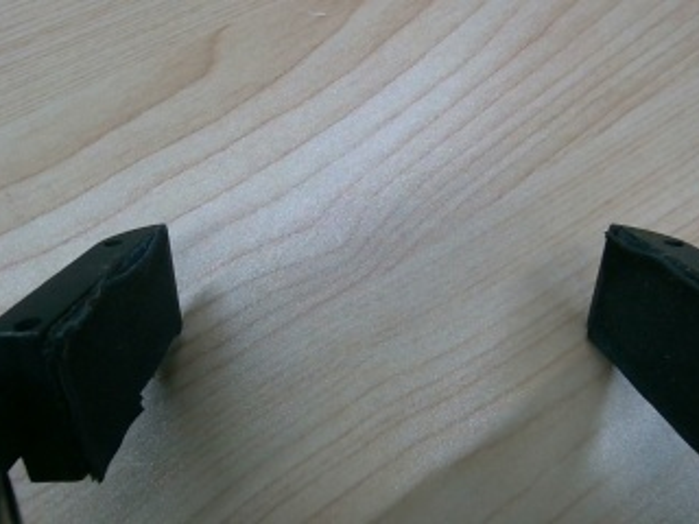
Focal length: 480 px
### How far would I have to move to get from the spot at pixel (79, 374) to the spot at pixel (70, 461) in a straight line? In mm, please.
Best guess: 12mm.

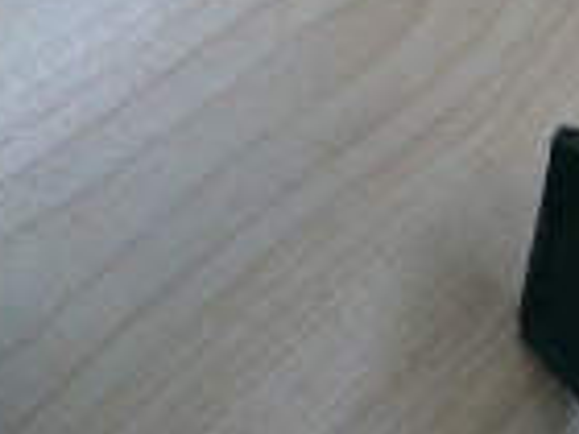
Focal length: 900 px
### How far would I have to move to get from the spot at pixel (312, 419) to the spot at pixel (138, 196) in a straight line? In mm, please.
Best guess: 33mm.

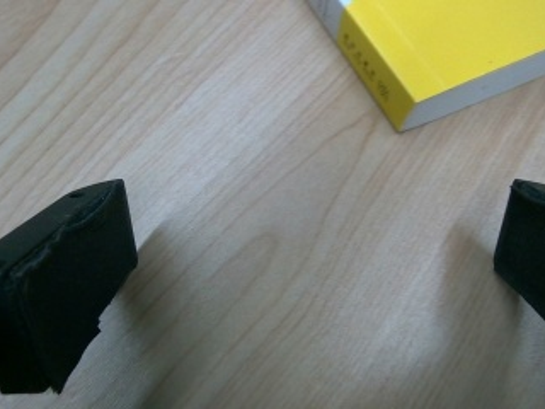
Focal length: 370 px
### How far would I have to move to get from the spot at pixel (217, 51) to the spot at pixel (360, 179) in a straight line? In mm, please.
Best guess: 64mm.

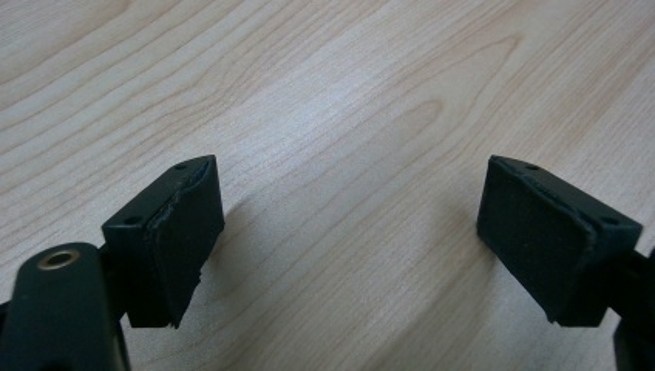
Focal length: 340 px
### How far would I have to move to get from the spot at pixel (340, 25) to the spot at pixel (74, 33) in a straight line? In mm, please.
Best guess: 108mm.

